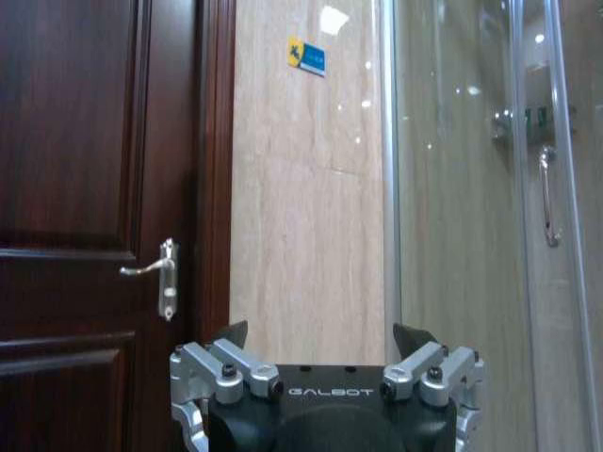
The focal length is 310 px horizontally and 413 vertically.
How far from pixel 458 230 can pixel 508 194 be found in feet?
0.419

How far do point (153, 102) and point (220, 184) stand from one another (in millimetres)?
238

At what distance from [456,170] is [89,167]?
87.3 cm

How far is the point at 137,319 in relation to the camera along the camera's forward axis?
696 mm

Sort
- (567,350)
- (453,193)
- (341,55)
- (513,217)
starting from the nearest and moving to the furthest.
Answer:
1. (567,350)
2. (513,217)
3. (453,193)
4. (341,55)

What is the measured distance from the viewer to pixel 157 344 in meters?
0.709

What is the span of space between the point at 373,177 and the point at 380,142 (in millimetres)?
94

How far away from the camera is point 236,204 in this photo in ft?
2.399

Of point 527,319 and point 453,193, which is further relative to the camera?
point 453,193

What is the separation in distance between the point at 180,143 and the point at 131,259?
9.36 inches

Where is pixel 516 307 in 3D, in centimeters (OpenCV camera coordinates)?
(44.0, 12.2, 63.3)

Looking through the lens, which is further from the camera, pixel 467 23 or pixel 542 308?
pixel 467 23

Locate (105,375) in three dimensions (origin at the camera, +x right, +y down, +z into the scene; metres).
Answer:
(-0.438, 0.240, 0.663)

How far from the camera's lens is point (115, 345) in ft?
2.216

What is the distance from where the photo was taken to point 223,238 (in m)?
0.691

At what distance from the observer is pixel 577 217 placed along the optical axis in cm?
59.1

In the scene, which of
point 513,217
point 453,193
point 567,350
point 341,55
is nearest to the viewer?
point 567,350

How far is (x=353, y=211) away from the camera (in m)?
0.892

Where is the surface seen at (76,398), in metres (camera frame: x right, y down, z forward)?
(-0.483, 0.268, 0.639)

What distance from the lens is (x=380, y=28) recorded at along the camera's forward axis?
1009 mm

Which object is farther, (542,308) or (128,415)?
(128,415)

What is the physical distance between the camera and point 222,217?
695 mm

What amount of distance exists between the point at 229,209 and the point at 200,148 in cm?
13.5
